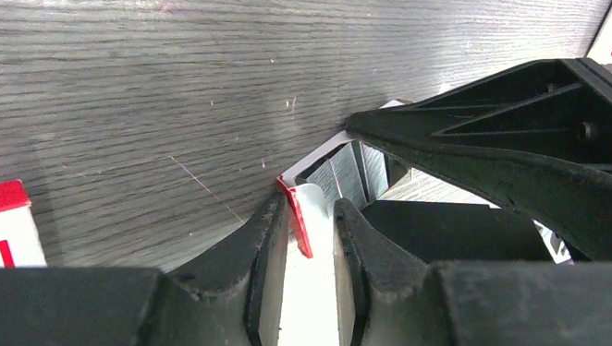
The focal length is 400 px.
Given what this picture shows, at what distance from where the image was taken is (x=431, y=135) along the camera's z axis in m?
0.134

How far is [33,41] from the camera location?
8.1cm

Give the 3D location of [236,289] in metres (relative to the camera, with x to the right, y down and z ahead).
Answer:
(-0.011, 0.018, 0.062)

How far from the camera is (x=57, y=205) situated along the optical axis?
3.83 inches

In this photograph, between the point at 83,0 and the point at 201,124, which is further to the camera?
the point at 201,124

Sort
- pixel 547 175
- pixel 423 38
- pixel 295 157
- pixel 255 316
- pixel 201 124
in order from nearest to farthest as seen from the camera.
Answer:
pixel 255 316
pixel 547 175
pixel 201 124
pixel 295 157
pixel 423 38

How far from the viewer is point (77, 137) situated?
9.4 centimetres

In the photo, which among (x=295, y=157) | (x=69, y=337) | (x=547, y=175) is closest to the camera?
(x=69, y=337)

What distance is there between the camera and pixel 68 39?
8.5cm

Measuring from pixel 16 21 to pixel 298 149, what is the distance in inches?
3.59

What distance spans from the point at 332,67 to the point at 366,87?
0.024 metres

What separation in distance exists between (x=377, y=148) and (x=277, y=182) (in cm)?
3.9

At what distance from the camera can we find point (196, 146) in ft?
0.385

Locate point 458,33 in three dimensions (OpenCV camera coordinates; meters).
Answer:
(0.076, -0.069, 0.193)

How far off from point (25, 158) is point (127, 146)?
0.022 meters

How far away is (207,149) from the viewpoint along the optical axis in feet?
0.396

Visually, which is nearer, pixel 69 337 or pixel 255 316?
pixel 69 337

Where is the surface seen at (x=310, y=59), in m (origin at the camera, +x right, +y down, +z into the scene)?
(0.001, -0.039, 0.134)

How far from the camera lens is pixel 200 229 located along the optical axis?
0.131 m

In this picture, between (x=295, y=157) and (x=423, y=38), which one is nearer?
(x=295, y=157)

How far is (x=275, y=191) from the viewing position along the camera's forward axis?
0.486 feet

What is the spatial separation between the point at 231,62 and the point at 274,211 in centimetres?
4.6

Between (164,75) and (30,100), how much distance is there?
0.098 feet
